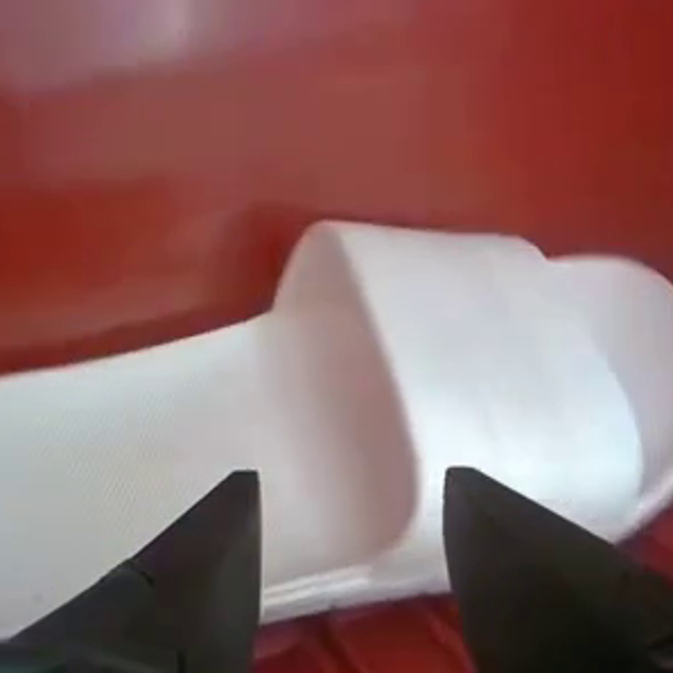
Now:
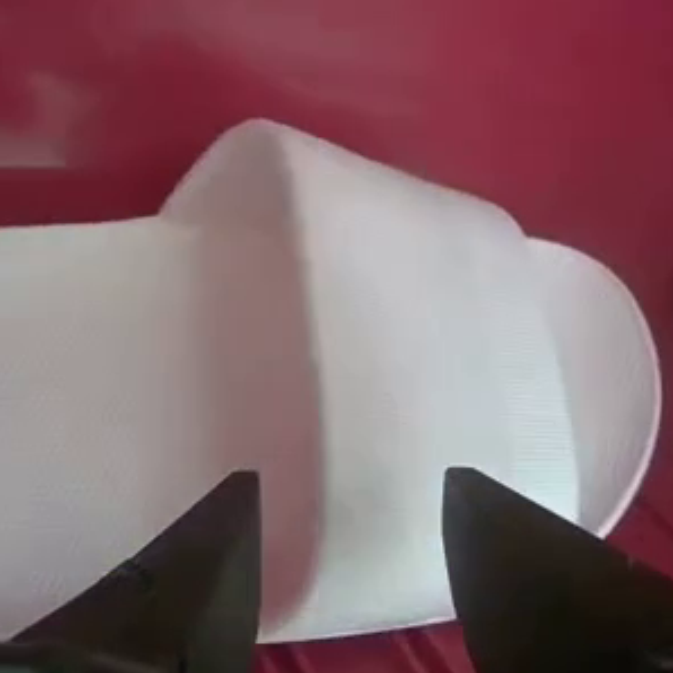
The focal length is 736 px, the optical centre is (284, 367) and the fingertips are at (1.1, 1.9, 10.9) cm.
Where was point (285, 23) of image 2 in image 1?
[331, 156]
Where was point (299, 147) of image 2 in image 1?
[351, 234]
